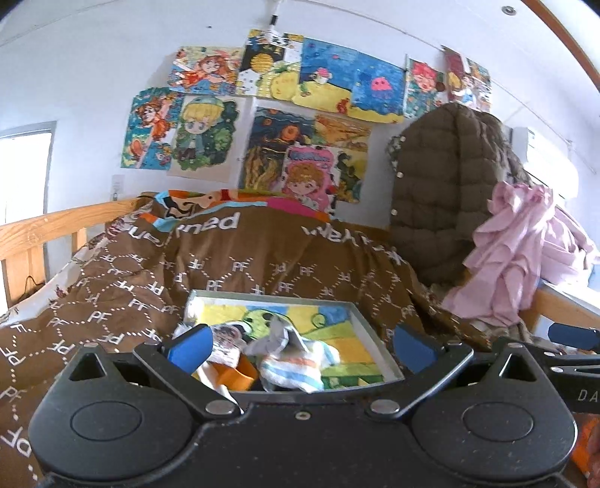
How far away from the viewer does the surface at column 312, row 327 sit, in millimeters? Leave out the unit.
566

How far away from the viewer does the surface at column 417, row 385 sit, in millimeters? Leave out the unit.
68

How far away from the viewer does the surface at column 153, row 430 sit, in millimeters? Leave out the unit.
47

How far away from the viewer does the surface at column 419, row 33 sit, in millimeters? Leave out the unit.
1061

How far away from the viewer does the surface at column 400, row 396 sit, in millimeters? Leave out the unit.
63

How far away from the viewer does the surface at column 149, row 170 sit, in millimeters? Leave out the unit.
1035

